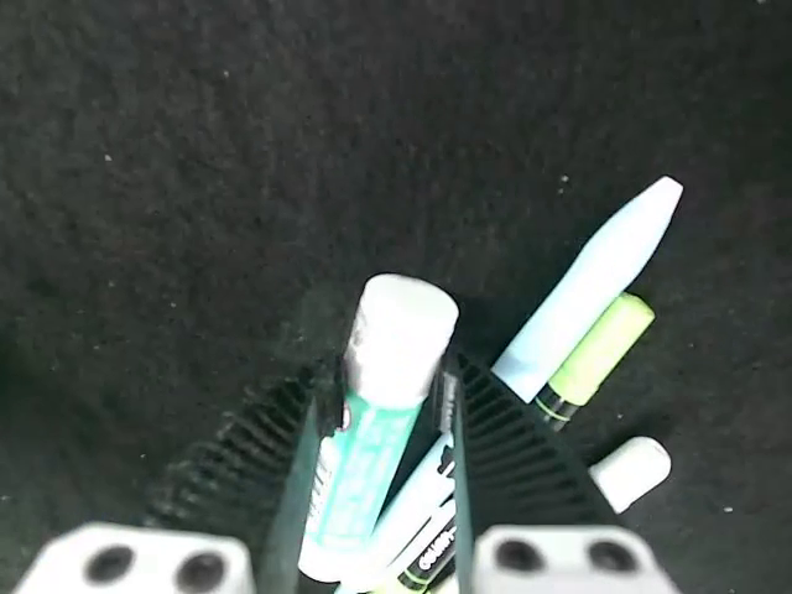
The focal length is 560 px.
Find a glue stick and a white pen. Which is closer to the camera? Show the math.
Glue stick: pixel (396, 327), depth ~ 11.5 cm
White pen: pixel (631, 464), depth ~ 13.7 cm
Comparison: 11.5 < 13.7
Closer: glue stick
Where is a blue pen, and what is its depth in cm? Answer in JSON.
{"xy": [594, 285], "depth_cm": 11.6}
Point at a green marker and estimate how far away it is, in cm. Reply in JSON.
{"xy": [600, 353], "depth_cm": 12.3}
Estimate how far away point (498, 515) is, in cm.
8.4
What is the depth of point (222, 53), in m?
0.105
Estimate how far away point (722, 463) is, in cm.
14.9
